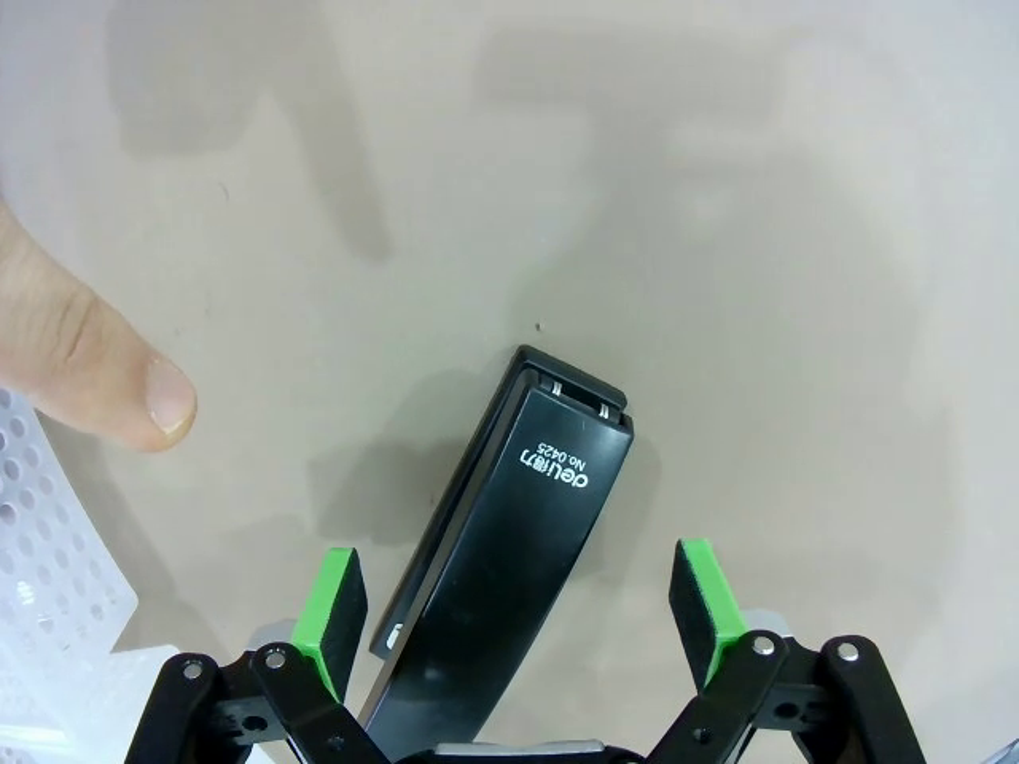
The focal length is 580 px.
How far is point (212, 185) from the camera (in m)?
0.140
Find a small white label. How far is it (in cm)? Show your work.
Position in the image: (546, 460)
Edge pixels: (524, 450), (588, 478)
Apparent size = sqrt((588 - 524)^2 + (478 - 450)^2) = 70 px
Real size ≈ 1.6 cm
Depth = focal length * real size / apparent size = 580 * 1.6 / 70 = 13.3 cm
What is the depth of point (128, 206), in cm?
14.1
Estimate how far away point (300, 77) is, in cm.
13.1
